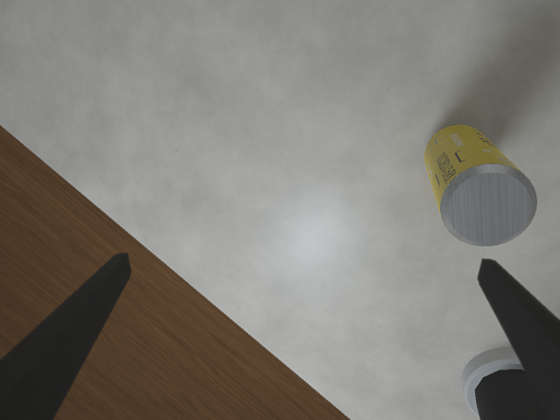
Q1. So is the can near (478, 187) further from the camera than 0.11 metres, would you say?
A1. yes

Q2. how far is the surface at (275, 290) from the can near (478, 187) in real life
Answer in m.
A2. about 0.272 metres

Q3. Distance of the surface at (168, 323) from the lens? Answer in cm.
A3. about 153.2 centimetres

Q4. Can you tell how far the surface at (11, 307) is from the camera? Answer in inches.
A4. about 67.1 inches

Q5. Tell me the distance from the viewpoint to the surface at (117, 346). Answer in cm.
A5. about 164.0 centimetres

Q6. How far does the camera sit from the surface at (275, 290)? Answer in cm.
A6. about 46.4 centimetres

